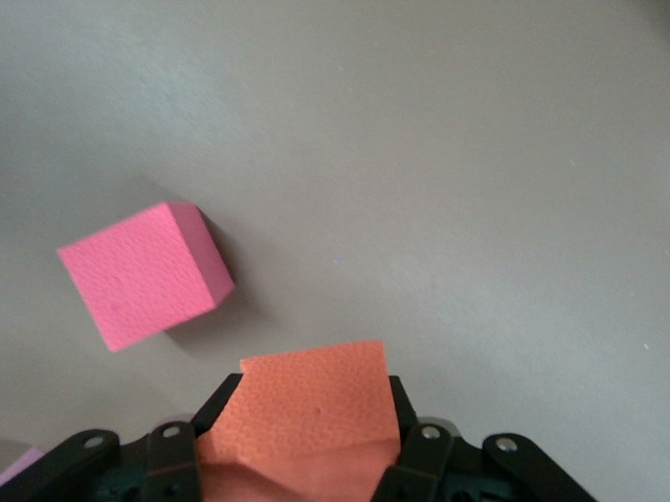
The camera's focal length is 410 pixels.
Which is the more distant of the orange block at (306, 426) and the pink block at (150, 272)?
the pink block

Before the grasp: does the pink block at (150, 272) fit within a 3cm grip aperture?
Nope

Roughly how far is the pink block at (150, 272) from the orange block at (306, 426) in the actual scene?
That's roughly 13.6cm.

